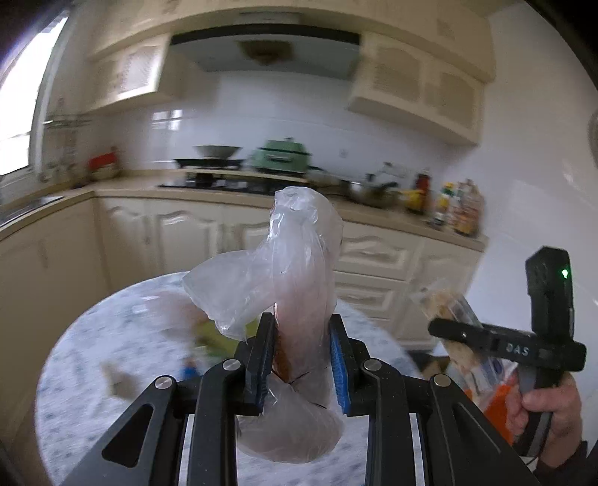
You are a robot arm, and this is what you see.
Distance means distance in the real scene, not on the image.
- Pixel <212, 127> to pixel <455, 196>, how far?
- ~145.5 centimeters
- How much distance separates the camera from the green pot?
- ~89.2 centimeters
- What is the distance between the camera and pixel <169, 336>?
- ~28.5 centimeters
- closer to camera: pixel <370, 77> or the round marble table at <111, 336>?
- the round marble table at <111, 336>
